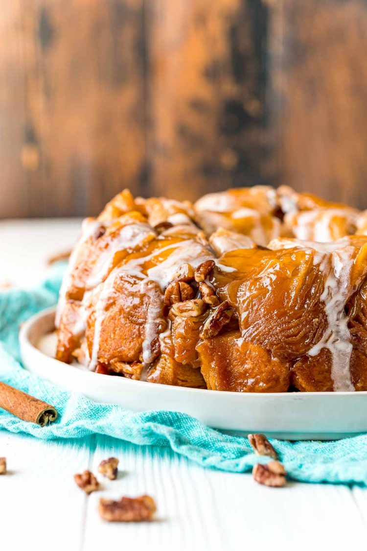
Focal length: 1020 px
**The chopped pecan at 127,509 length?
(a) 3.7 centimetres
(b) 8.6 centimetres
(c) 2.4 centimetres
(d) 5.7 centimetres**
(c)

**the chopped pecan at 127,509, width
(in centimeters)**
1.0 centimetres.

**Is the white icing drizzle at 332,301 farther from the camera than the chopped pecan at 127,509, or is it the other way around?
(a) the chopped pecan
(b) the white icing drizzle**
(b)

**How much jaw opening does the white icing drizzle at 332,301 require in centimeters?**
1.8 centimetres.

